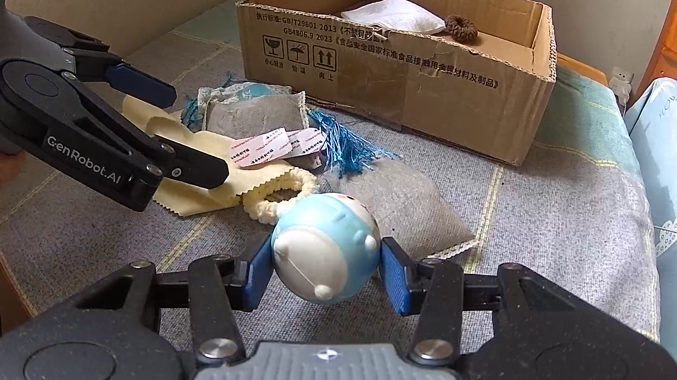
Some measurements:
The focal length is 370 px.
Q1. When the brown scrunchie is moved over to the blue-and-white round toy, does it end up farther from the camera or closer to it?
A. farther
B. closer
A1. B. closer

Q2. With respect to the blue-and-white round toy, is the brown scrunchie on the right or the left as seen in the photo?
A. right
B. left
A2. A. right

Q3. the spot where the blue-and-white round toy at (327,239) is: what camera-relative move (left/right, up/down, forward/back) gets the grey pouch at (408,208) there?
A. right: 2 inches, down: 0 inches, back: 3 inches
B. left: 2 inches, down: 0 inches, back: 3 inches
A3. B. left: 2 inches, down: 0 inches, back: 3 inches

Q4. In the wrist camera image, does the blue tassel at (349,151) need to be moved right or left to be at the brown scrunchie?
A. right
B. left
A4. A. right

